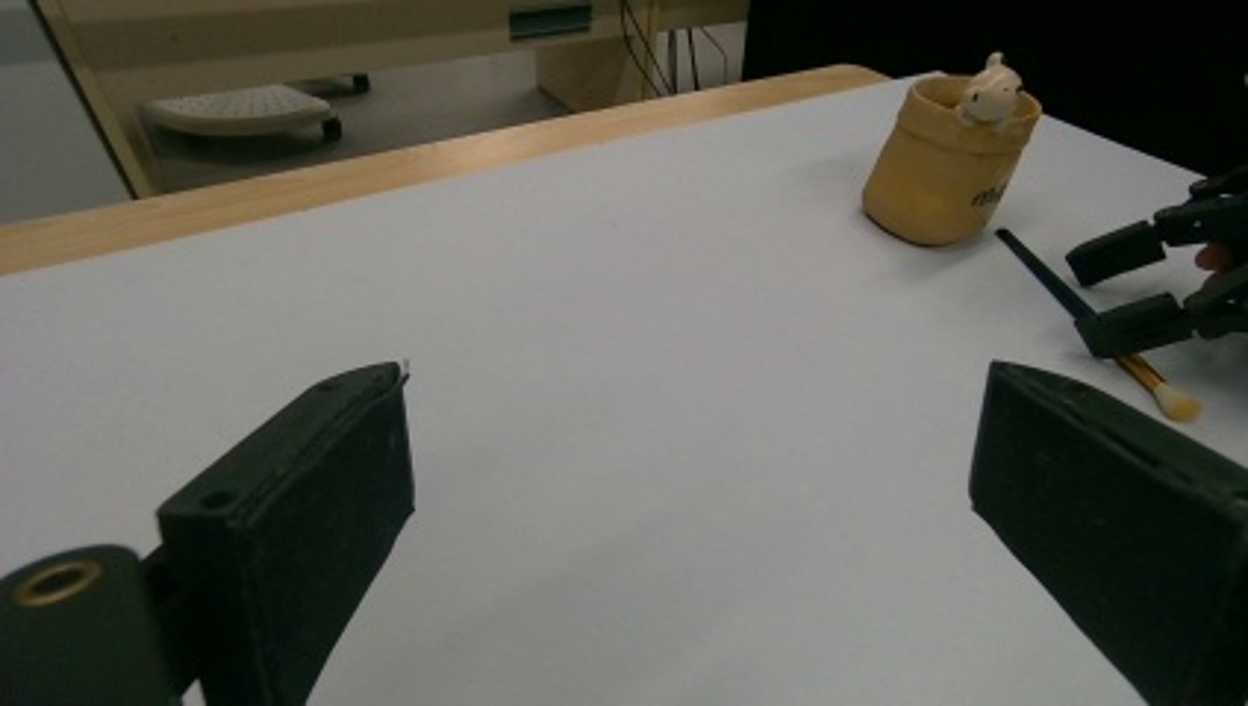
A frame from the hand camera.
the tan sack-shaped cup camera distance: 13 in
the tan sack-shaped cup real width: 3 in
